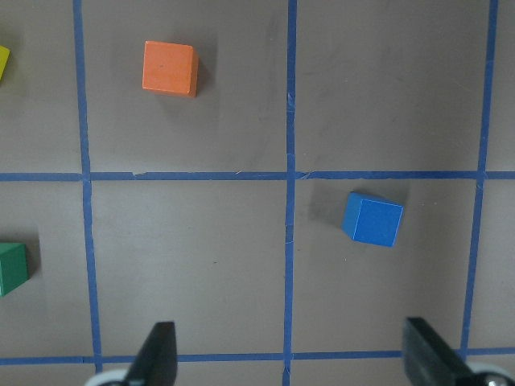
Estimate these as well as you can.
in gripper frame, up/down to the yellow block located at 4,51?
185 millimetres up
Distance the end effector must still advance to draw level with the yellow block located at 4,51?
about 272 millimetres
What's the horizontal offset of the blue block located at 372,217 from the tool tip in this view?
114 millimetres right
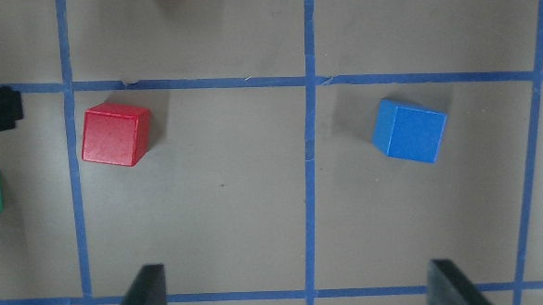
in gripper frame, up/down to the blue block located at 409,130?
17 millimetres up
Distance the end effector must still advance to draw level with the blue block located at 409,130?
about 247 millimetres
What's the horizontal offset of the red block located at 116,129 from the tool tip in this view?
145 millimetres left
